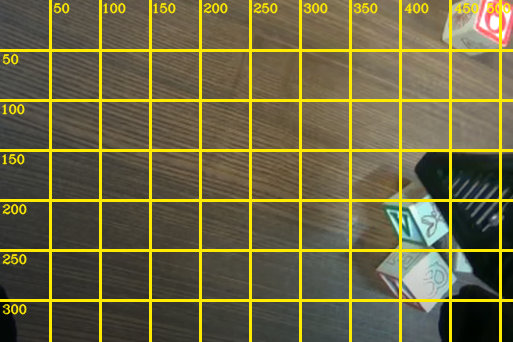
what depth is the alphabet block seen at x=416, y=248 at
11.5 inches.
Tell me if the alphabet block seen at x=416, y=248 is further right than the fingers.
Yes.
